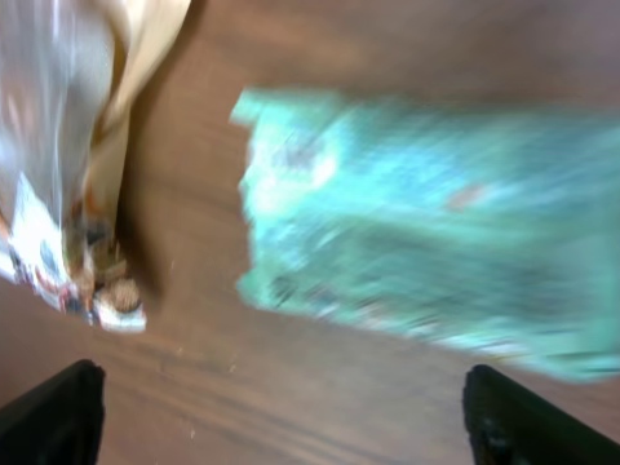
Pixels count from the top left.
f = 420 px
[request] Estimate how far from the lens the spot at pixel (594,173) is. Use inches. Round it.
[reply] approx. 5 inches
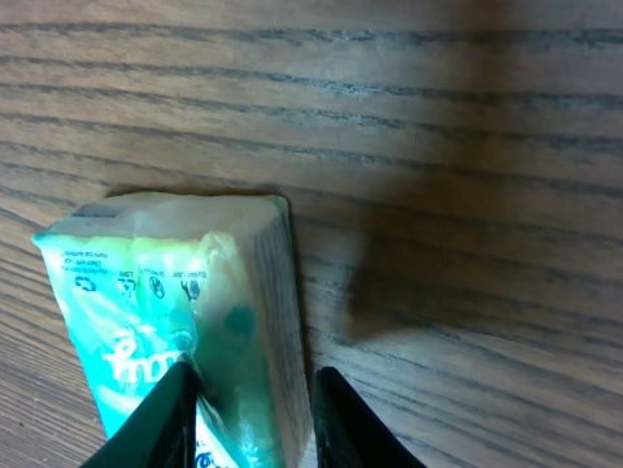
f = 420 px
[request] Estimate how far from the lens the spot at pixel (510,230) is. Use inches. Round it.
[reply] approx. 3 inches
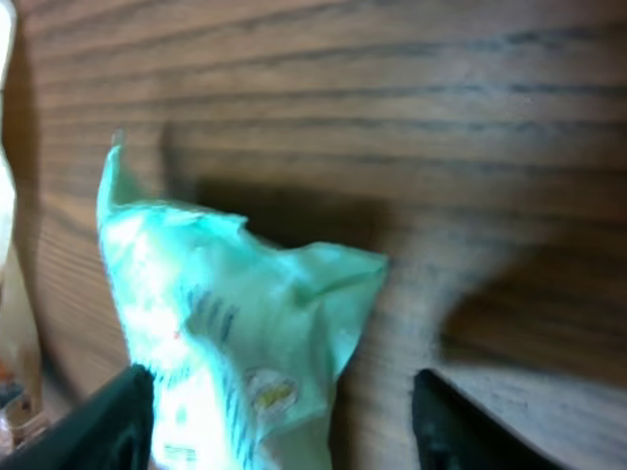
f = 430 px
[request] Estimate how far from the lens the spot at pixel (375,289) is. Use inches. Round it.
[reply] approx. 4 inches
